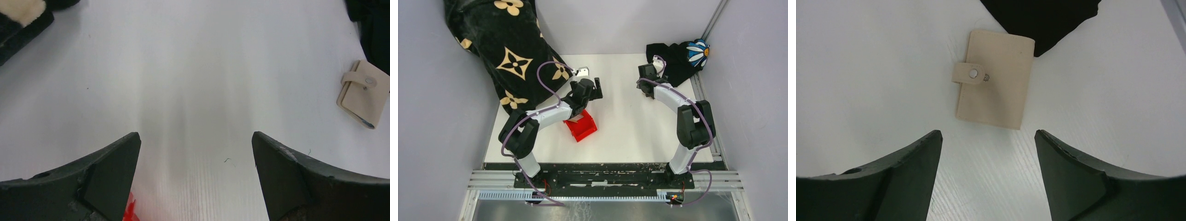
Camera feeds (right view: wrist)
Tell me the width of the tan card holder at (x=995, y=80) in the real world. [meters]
0.085 m
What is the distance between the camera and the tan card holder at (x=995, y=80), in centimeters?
22.4 cm
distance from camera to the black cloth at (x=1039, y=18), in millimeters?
232 mm
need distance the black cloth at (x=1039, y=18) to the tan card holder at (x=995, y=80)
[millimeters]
91 mm
